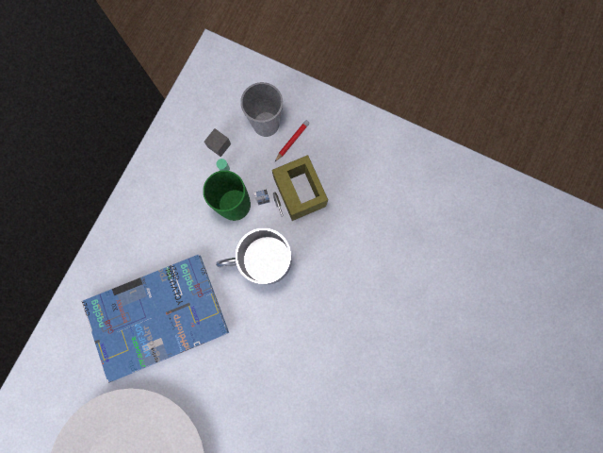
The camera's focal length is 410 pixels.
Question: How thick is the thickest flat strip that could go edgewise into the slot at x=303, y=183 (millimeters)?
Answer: 33 millimeters.

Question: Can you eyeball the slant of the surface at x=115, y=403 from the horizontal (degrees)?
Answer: 19°.

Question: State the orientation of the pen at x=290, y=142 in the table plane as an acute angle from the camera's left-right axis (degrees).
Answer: 52°.

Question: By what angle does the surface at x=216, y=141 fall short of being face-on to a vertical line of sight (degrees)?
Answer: 0°.

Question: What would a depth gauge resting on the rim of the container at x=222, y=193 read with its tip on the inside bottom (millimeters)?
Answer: 103 millimeters.

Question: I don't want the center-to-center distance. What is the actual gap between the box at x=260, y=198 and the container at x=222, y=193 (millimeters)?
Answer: 9 millimeters.

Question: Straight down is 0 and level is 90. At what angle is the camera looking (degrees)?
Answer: 9°.

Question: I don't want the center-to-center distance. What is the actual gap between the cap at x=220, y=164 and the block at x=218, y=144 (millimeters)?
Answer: 14 millimeters.

